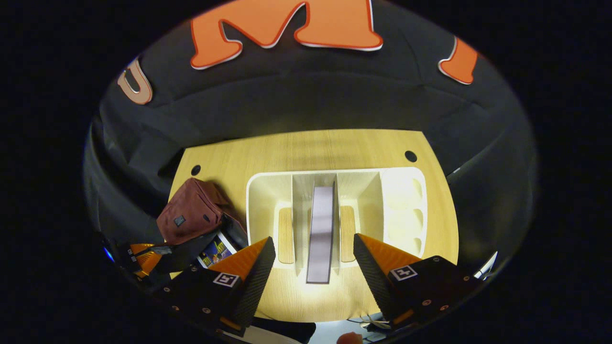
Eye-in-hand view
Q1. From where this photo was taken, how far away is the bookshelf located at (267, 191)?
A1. approx. 34.2 cm

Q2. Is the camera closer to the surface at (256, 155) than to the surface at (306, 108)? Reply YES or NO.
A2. NO

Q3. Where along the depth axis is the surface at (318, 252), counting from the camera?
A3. approx. 17.3 cm

